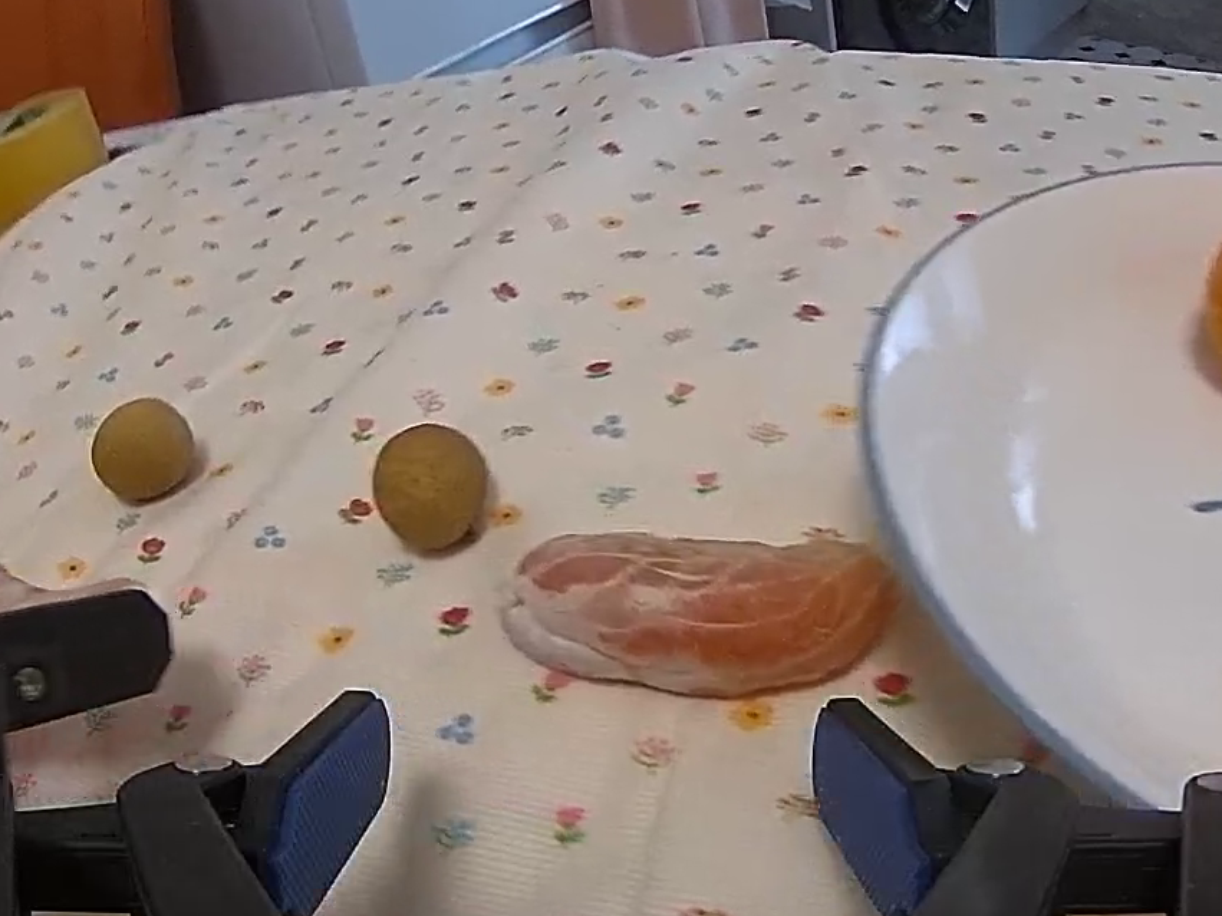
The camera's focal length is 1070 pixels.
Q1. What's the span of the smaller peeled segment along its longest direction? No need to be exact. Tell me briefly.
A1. Somewhere around 7 cm.

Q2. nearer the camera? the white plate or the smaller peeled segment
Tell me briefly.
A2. It looks like the smaller peeled segment is nearer.

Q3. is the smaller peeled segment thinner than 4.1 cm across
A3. yes

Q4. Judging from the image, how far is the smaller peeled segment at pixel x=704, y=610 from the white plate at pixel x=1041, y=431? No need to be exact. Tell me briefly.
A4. ~9 cm

